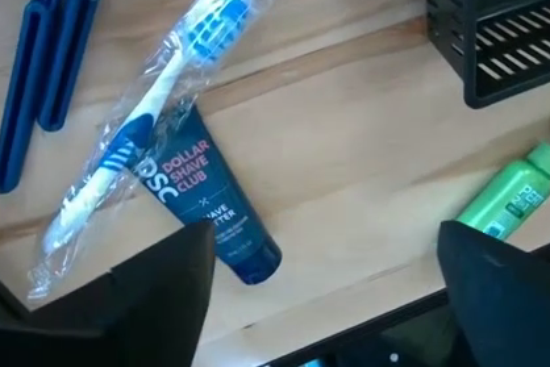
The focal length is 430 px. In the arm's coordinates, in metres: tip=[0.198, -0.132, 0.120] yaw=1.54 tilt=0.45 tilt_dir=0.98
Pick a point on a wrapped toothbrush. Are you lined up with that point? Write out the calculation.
Wrapped toothbrush: pixel (154, 105)
Going straight down, the gripper lands at: (212, 81)
Offset right in the picture ≈ -0.028 m
Offset up in the picture ≈ -0.005 m
Picture right, in the arm's axes = (cos(yaw), sin(yaw)) = (cos(1.54), sin(1.54)) = (0.031, 1.000)
Picture up, in the arm's axes = (-sin(yaw), cos(yaw)) = (-1.000, 0.031)
Move = offset right * picture right + offset up * picture up = -0.028 * (0.031, 1.000) + (-0.005) * (-1.000, 0.031) = (0.004, -0.028) m
Target = tip + move = (0.198, -0.132) + (0.004, -0.028) = (0.202, -0.160) m
Distance to move = sqrt(0.004^2 + (-0.028)^2) = 0.028 m
Lined up (within 0.02 m)? 0.028 >= 0.02, so no
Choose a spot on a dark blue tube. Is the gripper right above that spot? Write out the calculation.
Dark blue tube: pixel (207, 207)
Going straight down, the gripper lands at: (212, 81)
Offset right in the picture ≈ -0.012 m
Offset up in the picture ≈ -0.061 m
Picture right, in the arm's axes = (cos(yaw), sin(yaw)) = (cos(1.54), sin(1.54)) = (0.031, 1.000)
Picture up, in the arm's axes = (-sin(yaw), cos(yaw)) = (-1.000, 0.031)
Move = offset right * picture right + offset up * picture up = -0.012 * (0.031, 1.000) + (-0.061) * (-1.000, 0.031) = (0.061, -0.014) m
Target = tip + move = (0.198, -0.132) + (0.061, -0.014) = (0.259, -0.146) m
Distance to move = sqrt(0.061^2 + (-0.014)^2) = 0.063 m
Lined up (within 0.02 m)? 0.063 >= 0.02, so no
